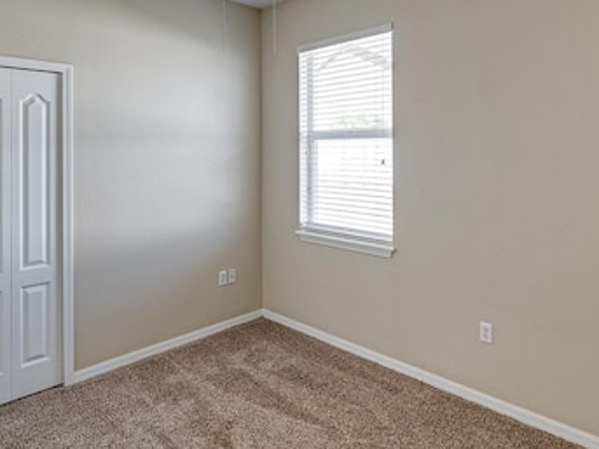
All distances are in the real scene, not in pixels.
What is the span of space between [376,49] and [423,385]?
2.20 meters

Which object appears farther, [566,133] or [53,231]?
[53,231]

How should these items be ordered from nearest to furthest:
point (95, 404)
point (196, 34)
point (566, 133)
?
point (566, 133) < point (95, 404) < point (196, 34)

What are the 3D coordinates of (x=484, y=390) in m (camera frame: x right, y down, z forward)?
(1.05, 0.92, 2.89)

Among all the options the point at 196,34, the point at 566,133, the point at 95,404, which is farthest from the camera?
the point at 196,34

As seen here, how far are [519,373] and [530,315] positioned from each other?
0.33 m

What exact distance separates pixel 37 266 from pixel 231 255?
150 cm

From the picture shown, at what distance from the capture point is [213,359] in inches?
135

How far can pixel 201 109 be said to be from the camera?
3.56 meters

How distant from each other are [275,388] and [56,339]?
1.39 meters

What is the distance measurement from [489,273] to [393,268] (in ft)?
2.13

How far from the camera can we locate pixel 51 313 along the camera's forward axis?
2964 millimetres

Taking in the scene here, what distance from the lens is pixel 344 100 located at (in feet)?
11.1

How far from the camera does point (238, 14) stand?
12.1 feet

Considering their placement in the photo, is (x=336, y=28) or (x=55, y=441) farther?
(x=336, y=28)

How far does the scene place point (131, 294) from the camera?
131 inches

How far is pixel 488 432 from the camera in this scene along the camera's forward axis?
265 cm

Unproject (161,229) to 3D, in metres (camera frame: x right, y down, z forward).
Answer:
(-1.02, 0.01, 3.44)

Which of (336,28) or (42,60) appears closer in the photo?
(42,60)

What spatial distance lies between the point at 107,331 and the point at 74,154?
1.20 metres

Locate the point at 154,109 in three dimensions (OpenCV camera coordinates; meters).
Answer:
(-1.05, -0.85, 3.27)

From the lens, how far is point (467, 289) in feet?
9.46

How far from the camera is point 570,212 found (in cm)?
242
